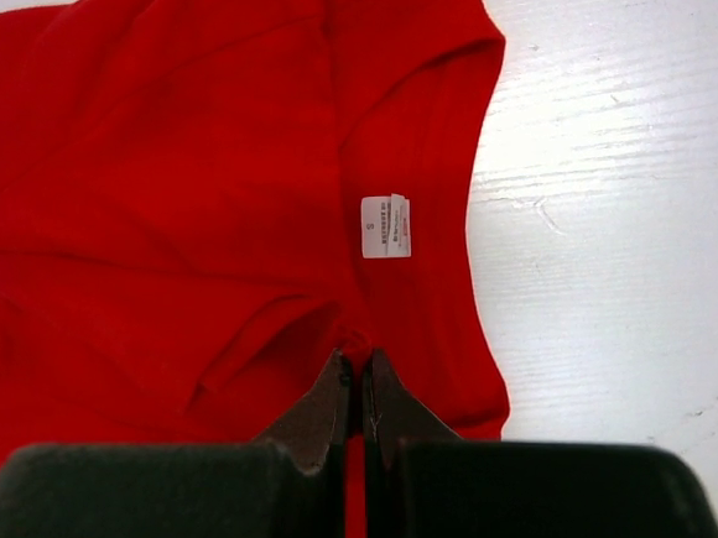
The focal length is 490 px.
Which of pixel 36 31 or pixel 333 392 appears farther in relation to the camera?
pixel 36 31

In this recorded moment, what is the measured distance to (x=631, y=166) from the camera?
0.197 meters

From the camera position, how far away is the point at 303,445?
0.240ft

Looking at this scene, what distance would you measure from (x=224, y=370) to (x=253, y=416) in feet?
0.090

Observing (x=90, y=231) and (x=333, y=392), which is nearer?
(x=333, y=392)

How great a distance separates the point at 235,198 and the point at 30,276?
0.374ft

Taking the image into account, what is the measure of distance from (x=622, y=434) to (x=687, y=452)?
3.0 centimetres

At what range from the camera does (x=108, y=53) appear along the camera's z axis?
0.203 m

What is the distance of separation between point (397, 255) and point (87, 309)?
0.149m

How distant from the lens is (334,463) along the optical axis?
6.3 centimetres

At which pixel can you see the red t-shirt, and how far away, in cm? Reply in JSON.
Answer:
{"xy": [204, 230], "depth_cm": 21.0}

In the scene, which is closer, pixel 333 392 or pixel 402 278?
pixel 333 392

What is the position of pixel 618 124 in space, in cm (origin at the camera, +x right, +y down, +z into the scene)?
(10.7, -6.0, 19.6)

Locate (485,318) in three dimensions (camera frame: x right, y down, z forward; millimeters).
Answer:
(58, 23, 217)

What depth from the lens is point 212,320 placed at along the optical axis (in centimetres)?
21.5

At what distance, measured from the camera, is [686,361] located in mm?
207

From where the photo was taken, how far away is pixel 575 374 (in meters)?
0.214

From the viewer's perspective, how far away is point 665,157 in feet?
0.641
